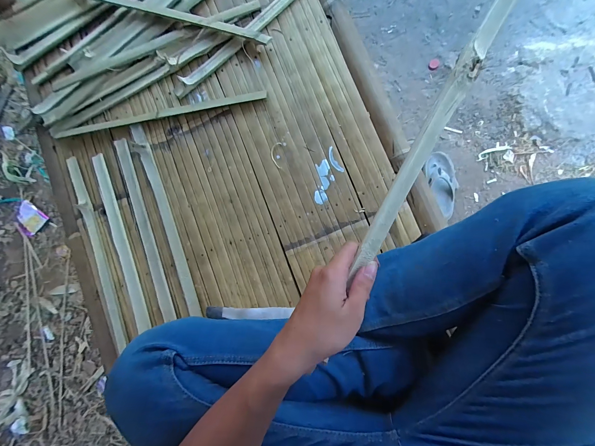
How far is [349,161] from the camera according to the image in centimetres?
49.7

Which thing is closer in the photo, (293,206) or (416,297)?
(416,297)

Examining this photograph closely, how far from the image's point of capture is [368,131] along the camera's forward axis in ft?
1.627

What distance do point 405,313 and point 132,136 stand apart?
2.088 feet

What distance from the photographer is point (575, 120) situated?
0.973 m

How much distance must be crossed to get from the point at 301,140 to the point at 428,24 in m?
1.095

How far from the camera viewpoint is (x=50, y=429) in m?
1.270

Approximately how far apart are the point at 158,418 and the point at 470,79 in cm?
50.2

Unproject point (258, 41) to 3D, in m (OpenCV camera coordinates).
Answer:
(-0.080, -0.370, 0.510)

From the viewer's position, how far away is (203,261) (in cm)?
53.1

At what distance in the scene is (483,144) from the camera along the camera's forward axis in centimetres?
104.8

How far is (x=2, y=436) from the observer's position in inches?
52.44

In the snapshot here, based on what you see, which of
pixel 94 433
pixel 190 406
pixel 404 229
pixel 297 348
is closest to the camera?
pixel 297 348

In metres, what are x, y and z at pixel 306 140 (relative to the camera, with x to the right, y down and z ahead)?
(0.019, -0.170, 0.519)

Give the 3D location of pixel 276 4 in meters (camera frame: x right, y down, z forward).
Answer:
(-0.044, -0.469, 0.536)

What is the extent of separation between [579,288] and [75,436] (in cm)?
199.6

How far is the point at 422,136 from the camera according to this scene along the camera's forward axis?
259 millimetres

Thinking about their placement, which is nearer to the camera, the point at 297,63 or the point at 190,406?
the point at 190,406

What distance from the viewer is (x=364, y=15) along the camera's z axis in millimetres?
1167

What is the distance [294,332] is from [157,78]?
0.620 m

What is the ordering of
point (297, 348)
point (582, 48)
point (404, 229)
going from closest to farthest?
point (297, 348) < point (404, 229) < point (582, 48)

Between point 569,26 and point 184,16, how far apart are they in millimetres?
1462
